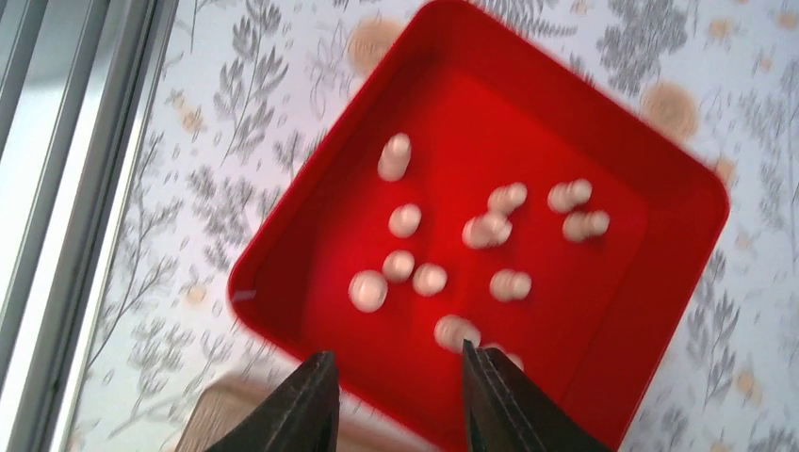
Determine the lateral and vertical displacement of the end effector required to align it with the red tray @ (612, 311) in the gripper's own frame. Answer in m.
right 0.118, down 0.072
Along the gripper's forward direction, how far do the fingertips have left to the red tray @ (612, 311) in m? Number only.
0.123
